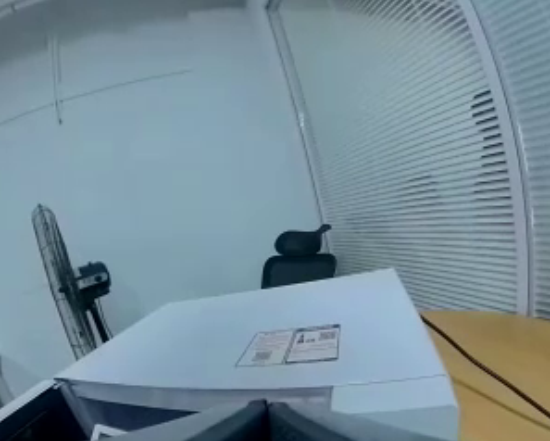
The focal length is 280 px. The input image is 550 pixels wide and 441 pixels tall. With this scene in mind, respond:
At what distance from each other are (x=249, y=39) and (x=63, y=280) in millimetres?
2102

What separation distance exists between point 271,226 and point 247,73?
1.17m

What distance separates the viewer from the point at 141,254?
1728 mm

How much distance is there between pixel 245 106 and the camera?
1.99 metres

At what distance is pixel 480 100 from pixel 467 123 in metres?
0.08

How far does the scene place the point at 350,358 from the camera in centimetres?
19.2

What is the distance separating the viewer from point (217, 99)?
193.6 centimetres

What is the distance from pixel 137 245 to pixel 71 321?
25.65 inches

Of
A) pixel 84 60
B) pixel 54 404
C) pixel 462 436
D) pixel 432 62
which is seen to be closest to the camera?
pixel 54 404

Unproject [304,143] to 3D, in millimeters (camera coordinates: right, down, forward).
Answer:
(190, -494, 1777)

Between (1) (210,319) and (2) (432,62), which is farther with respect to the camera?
(2) (432,62)

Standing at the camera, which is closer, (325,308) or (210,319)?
(325,308)

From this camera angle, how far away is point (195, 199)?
6.077ft

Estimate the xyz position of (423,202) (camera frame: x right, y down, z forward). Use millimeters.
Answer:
(563, -76, 1004)

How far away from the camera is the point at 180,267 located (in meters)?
1.80

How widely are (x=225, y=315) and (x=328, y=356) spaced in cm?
21.7

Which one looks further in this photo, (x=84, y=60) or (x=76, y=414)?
(x=84, y=60)

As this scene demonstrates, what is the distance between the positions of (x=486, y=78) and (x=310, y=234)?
102.9cm

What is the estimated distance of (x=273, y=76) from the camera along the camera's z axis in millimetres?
1939

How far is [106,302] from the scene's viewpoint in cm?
163.6

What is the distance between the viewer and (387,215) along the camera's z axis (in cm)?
121.3

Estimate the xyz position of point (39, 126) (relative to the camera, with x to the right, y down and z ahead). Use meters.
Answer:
(-1.602, -0.697, 1.550)

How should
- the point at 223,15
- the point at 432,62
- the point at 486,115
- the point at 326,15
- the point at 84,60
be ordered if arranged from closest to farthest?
the point at 486,115
the point at 432,62
the point at 326,15
the point at 84,60
the point at 223,15
